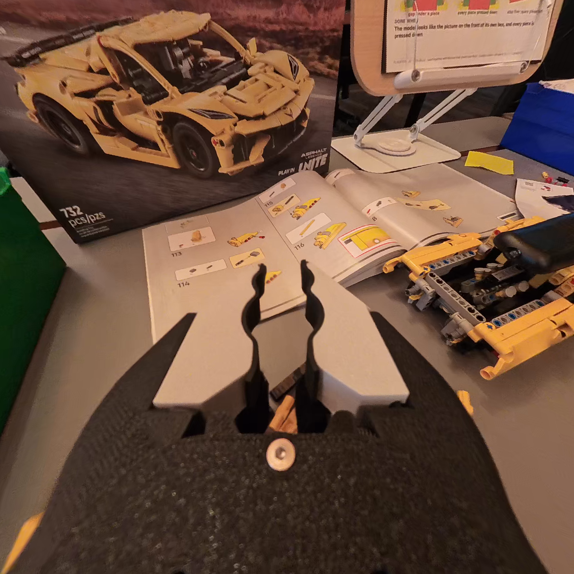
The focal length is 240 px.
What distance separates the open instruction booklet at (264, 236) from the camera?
30.1 cm
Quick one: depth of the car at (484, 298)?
20.9 cm
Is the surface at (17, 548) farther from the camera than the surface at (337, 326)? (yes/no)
yes
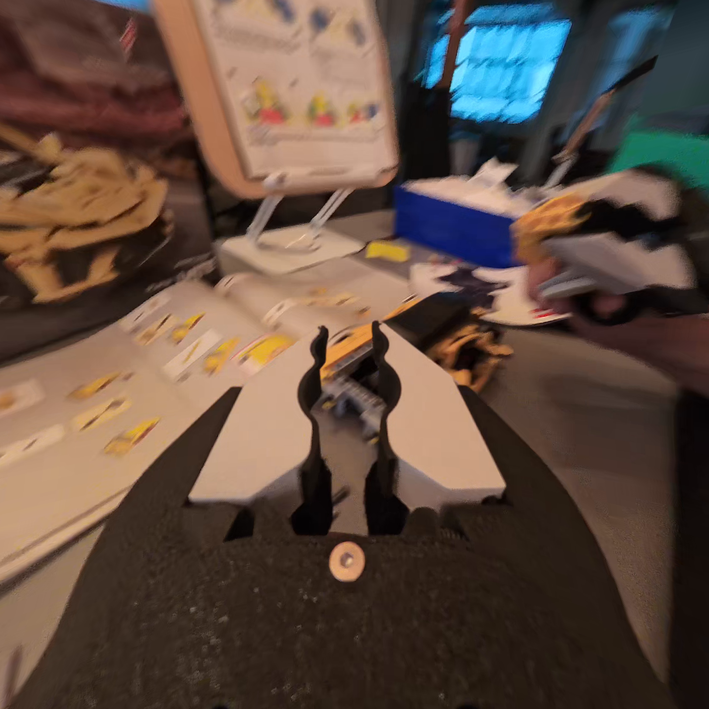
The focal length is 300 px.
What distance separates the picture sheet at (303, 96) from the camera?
39.3 cm
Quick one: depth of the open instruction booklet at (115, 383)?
25.9 cm
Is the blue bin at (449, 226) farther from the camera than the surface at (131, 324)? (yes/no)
yes
